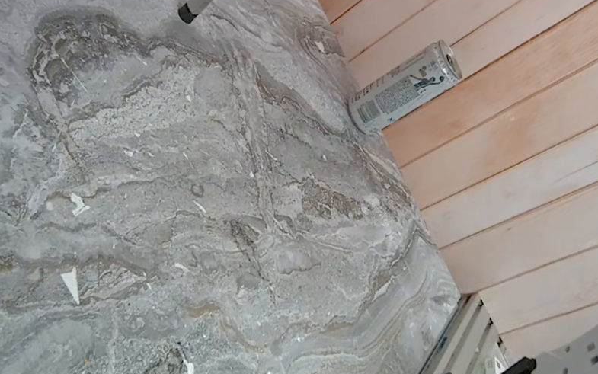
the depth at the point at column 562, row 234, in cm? Somewhere near 74.1 cm.
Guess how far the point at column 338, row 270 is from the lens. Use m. That's 0.523 m.
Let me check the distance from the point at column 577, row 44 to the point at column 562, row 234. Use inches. Just about 9.9 in.
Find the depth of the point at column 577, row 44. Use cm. About 68.8 cm.
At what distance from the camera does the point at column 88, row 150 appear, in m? I'd estimate 0.348 m.
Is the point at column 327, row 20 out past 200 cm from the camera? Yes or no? no
